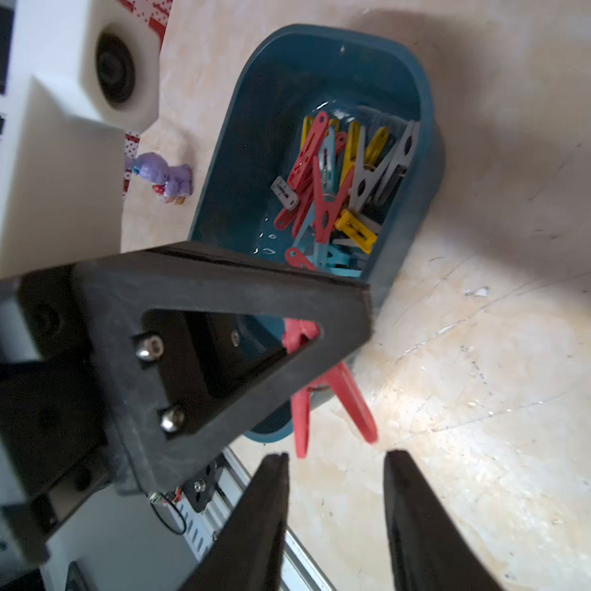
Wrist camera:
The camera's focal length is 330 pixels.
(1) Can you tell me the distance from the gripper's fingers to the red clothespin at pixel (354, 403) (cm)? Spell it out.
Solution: Three centimetres.
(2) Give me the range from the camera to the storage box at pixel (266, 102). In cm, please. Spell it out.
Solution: Twenty-six centimetres.
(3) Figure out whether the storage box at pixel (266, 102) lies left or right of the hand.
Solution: Left.
